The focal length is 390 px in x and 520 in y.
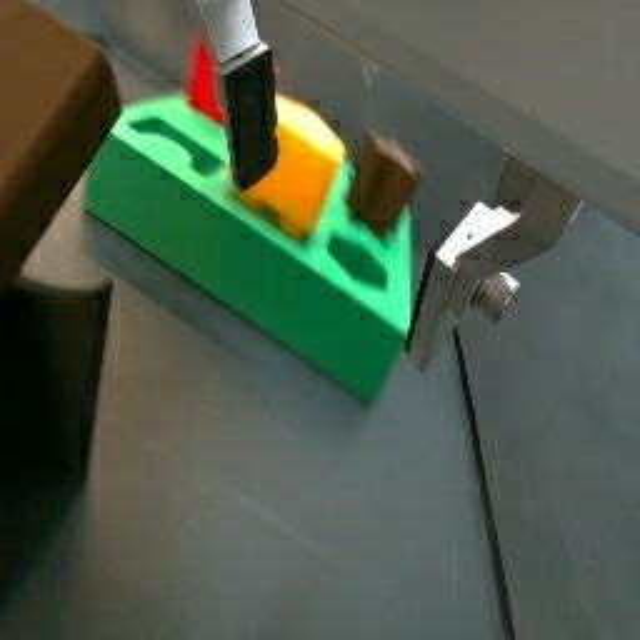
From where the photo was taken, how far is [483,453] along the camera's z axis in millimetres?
280

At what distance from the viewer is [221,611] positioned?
15.2 cm

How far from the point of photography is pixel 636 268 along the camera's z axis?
0.339m

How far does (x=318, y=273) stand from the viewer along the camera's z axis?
0.813 feet

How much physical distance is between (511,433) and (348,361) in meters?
0.127

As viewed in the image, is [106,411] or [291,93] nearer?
[106,411]

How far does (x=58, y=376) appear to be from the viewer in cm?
13.7

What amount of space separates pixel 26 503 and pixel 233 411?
9.7 cm

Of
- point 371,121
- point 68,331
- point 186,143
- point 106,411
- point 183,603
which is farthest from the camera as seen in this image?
point 371,121

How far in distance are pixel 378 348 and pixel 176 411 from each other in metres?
0.129

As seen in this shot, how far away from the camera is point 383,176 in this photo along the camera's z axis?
31.5 centimetres

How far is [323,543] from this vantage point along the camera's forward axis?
190 millimetres

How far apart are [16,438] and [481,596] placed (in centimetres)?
23.2

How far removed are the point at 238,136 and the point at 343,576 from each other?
154 mm

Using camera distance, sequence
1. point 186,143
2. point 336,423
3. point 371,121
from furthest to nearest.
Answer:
point 371,121 > point 186,143 > point 336,423

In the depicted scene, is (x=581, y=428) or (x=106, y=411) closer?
(x=106, y=411)

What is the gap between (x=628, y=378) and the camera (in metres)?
0.266

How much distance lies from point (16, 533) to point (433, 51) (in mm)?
173

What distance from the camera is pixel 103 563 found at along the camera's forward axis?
14.5cm

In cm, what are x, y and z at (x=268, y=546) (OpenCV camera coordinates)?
(-2.0, 7.7, 17.7)

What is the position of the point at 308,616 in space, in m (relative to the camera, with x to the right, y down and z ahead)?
(-0.002, 0.095, 0.165)

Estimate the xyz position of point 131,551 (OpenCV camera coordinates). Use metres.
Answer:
(-0.071, 0.068, 0.151)

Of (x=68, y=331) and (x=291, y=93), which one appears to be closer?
(x=68, y=331)
